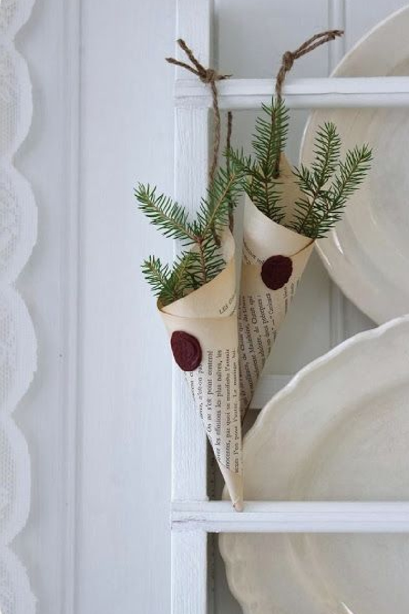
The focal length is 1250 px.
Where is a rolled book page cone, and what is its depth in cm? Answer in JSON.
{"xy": [211, 363], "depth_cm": 86.4}
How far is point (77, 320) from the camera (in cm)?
102.0
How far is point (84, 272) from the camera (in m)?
1.023
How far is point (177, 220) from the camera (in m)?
0.877
